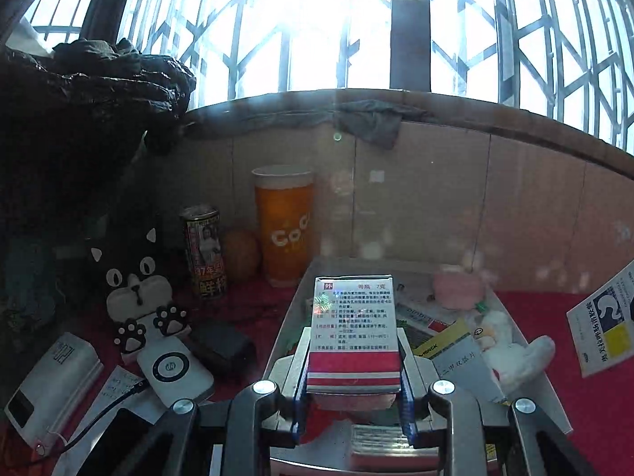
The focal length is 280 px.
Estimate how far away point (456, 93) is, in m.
0.460
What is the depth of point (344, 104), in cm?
35.2
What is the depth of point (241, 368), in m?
0.225
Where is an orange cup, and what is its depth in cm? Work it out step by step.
Position in the image: (283, 224)
Opposite edges: (259, 229), (309, 223)
Size in the image = √((309 - 259)² + (229 - 223)²) = 50 px
Real size ≈ 6.8 cm
Depth = focal length · real size / size in the image = 280 · 6.8 / 50 = 38.1 cm
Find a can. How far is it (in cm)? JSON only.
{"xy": [205, 251], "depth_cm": 29.8}
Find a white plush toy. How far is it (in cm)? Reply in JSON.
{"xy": [514, 349], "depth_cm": 20.7}
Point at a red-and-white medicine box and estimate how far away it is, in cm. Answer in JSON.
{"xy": [355, 331], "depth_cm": 9.6}
